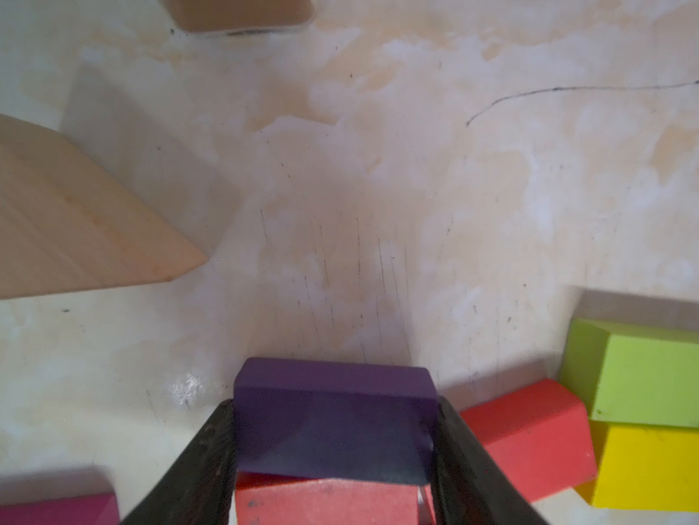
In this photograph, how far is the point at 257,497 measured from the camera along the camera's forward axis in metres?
0.09

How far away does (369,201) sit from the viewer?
0.10m

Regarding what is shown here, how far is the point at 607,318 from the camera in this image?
0.12 metres

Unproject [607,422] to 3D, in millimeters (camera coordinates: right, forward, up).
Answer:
(91, 113, -53)

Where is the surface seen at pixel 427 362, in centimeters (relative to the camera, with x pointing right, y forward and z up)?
(2.8, 11.3, -3.4)

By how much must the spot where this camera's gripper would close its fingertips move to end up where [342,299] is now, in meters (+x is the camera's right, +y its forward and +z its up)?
(0.005, 0.007, 0.035)

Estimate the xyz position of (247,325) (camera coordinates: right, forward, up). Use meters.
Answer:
(-0.036, 0.099, -0.020)

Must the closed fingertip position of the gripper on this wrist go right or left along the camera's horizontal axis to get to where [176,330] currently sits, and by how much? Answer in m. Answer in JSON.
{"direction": "left", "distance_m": 0.051}

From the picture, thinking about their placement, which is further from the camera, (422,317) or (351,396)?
(422,317)

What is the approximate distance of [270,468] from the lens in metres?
0.09

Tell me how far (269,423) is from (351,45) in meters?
0.11

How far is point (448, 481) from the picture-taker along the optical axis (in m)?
0.08

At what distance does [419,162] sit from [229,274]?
0.07m

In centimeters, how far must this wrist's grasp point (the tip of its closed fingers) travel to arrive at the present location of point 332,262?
4.8

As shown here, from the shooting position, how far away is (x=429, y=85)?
9.8 cm

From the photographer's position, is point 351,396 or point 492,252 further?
point 492,252

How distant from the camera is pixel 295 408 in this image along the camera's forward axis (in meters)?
0.09

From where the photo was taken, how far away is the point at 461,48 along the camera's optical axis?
9.7cm

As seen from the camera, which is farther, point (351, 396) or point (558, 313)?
point (558, 313)

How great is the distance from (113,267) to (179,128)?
4.7 centimetres

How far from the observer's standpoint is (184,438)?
10.2 cm

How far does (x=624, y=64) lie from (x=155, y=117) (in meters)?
0.16

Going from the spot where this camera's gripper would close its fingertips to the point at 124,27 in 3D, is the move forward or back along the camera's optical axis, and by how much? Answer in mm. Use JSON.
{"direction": "back", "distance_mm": 17}

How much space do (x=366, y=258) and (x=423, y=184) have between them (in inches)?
1.21

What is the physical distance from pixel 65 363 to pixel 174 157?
74 millimetres
